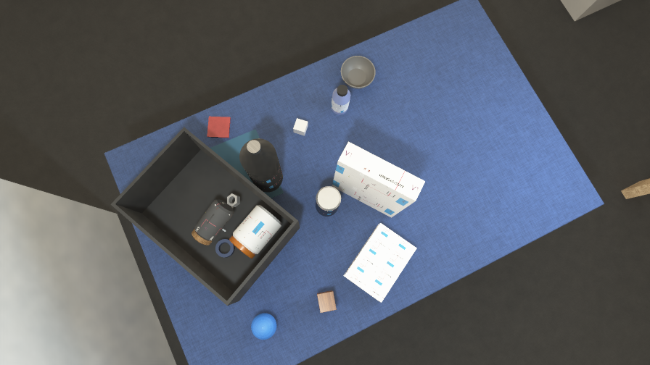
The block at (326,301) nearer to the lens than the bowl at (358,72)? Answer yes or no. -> yes
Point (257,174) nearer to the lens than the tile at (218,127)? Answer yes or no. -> yes
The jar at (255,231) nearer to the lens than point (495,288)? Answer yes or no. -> yes
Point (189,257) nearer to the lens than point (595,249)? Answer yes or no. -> yes
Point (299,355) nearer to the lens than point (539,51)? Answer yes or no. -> yes
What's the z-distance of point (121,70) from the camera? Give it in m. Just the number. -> 1.94
